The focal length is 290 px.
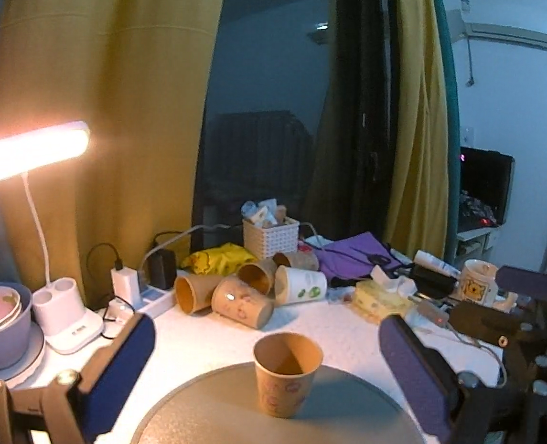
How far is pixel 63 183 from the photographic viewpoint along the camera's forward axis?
1.136 ft

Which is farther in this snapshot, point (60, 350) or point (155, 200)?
point (155, 200)

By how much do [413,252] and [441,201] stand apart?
10.53 inches

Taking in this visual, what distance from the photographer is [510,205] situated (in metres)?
1.59

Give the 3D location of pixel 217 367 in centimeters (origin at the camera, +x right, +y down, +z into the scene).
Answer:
(-7.7, 20.1, 36.8)

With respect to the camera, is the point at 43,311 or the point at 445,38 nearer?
the point at 43,311

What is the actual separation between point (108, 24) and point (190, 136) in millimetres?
265

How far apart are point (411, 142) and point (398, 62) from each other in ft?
1.29

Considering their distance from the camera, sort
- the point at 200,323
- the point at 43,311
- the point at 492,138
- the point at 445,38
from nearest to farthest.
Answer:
1. the point at 43,311
2. the point at 200,323
3. the point at 445,38
4. the point at 492,138

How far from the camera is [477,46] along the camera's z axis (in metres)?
1.58

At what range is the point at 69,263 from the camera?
1.305 feet

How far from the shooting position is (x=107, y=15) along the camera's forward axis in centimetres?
33.5

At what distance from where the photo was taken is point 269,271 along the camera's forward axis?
550 millimetres

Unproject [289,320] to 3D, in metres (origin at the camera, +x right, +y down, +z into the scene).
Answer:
(0.029, 0.171, 0.494)

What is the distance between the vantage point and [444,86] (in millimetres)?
1081

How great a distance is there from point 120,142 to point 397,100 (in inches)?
45.88

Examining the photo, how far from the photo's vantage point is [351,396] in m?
0.32

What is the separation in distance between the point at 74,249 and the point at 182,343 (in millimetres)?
235

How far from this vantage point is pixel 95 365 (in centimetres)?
7.1

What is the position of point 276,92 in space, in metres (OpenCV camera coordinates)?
(0.016, -0.506, 1.073)

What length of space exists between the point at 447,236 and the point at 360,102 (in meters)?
0.73

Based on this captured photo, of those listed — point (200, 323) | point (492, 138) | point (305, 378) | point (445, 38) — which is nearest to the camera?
point (305, 378)

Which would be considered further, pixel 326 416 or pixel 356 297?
pixel 356 297
